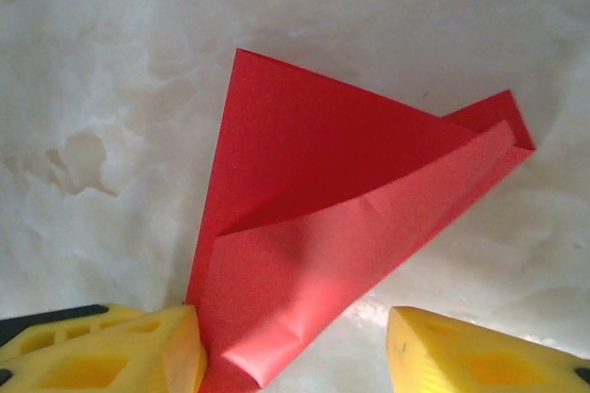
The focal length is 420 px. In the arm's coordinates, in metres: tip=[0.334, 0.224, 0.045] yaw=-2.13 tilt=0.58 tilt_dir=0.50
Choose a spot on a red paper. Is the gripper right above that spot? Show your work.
Red paper: at (336, 177)
Spot straight below the gripper: (346, 277)
Offset right in the image ≈ -0.004 m
Offset up in the image ≈ 0.028 m
Image right, in the arm's axes = (cos(yaw), sin(yaw)) = (cos(-2.13), sin(-2.13)) = (-0.531, -0.848)
Image up, in the arm's axes = (-sin(yaw), cos(yaw)) = (0.848, -0.531)
Move = offset right * image right + offset up * image up = -0.004 * (-0.531, -0.848) + 0.028 * (0.848, -0.531) = (0.026, -0.011) m
Goal = tip + move = (0.334, 0.224) + (0.026, -0.011) = (0.360, 0.213) m
Distance to move = sqrt(0.026^2 + (-0.011)^2) = 0.028 m
Lined up (within 0.02 m)? 0.028 >= 0.02, so no
